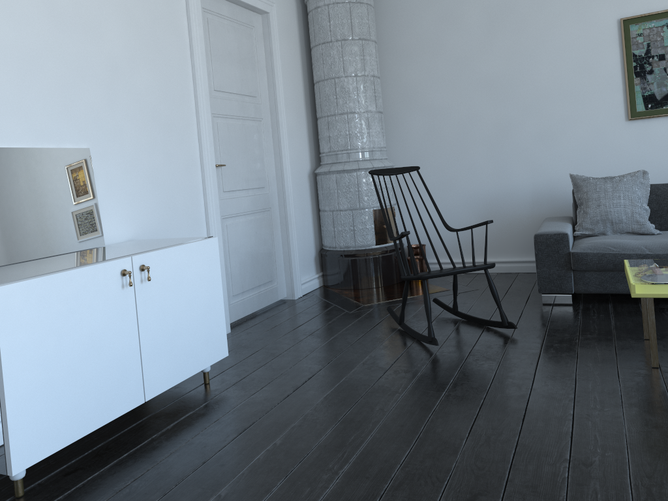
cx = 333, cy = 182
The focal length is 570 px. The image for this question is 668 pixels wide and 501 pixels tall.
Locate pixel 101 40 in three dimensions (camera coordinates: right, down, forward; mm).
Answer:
(-1239, -752, 3059)

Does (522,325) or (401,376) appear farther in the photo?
(522,325)

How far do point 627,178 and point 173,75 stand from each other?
10.6ft

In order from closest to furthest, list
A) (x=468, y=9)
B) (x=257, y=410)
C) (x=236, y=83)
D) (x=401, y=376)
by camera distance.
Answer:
(x=257, y=410), (x=401, y=376), (x=236, y=83), (x=468, y=9)

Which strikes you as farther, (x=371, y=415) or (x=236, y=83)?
(x=236, y=83)

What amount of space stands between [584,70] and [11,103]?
414 centimetres

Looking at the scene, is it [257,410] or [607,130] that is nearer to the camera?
[257,410]

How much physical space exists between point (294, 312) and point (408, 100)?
226 centimetres

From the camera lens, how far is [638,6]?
4532 millimetres

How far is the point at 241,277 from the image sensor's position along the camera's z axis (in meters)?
4.17

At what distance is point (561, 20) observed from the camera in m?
4.76

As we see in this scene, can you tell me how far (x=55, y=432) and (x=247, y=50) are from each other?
3133mm

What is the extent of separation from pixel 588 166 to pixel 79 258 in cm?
503

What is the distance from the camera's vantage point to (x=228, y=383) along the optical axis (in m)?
2.87

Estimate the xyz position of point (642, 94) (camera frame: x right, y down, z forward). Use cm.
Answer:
(245, -69, 455)

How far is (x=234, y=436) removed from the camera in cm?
227

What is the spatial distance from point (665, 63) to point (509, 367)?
3.04 meters

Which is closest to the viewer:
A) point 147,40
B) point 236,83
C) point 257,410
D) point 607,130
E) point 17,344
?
point 17,344

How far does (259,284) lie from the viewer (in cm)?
438

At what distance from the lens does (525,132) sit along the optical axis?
4.93 meters

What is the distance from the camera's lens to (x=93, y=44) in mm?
3008

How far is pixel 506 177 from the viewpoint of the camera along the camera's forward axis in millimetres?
5009

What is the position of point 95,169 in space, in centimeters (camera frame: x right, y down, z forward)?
(-123, -6, 296)
